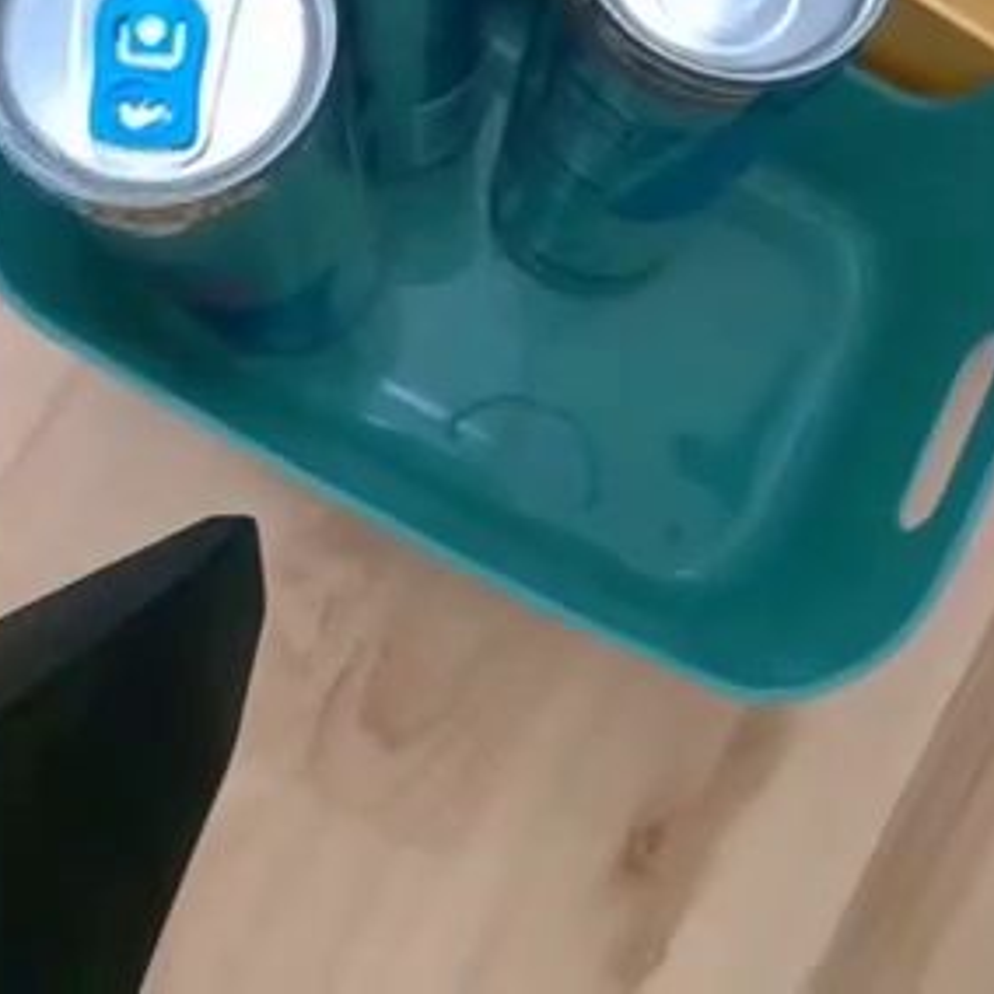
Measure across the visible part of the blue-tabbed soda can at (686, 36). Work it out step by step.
True size ≈ 4.8 cm
Edge pixels: (548, 0), (829, 74)
Apparent size = √((829 − 548)² + (74 − 0)²) = 291 px
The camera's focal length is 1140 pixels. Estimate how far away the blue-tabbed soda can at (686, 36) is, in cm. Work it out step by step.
Depth = focal length × true size / apparent size = 1140 × 4.8 / 291 = 18.8 cm
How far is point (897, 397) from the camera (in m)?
0.278
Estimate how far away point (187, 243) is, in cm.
18.2
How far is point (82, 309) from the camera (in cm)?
22.9
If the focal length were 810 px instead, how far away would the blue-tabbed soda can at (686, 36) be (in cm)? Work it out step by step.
Depth = focal length × true size / apparent size = 810 × 4.8 / 291 = 13.4 cm
